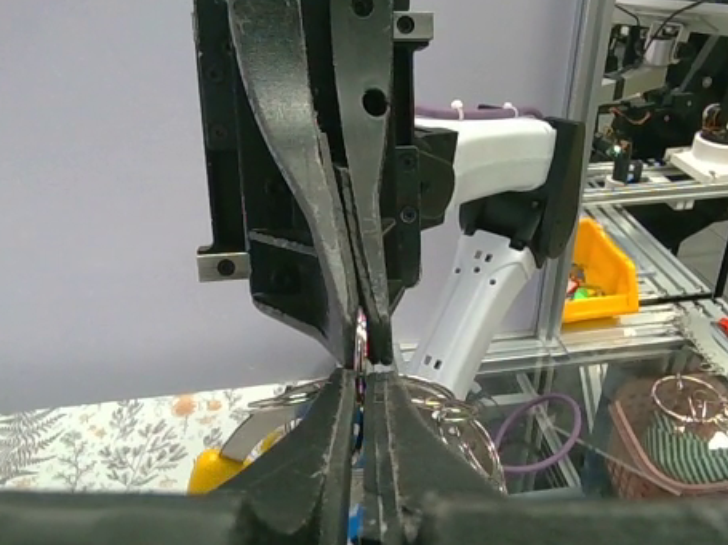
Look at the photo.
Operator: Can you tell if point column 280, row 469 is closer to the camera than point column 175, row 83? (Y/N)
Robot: Y
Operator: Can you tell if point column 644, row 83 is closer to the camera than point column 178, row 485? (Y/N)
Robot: N
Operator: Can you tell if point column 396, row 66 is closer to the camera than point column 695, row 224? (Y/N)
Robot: Y
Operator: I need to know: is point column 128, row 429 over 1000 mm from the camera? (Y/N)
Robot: N
